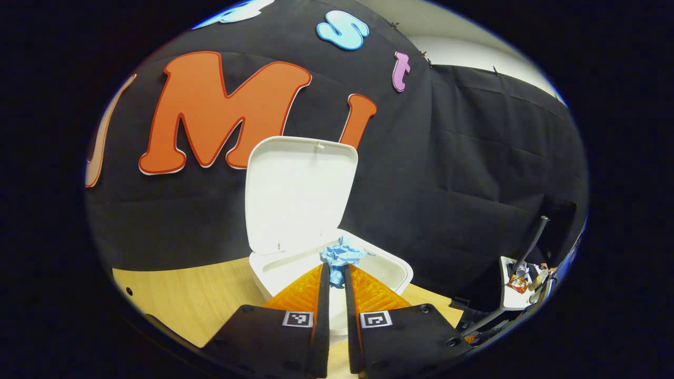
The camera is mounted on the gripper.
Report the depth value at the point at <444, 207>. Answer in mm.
790 mm.
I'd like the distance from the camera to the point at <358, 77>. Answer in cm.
48.6 cm.
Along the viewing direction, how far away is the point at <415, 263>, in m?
0.893 m.
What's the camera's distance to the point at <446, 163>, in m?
0.770 m.
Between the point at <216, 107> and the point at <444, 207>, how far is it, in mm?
1060 mm.
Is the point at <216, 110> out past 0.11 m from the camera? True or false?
True.
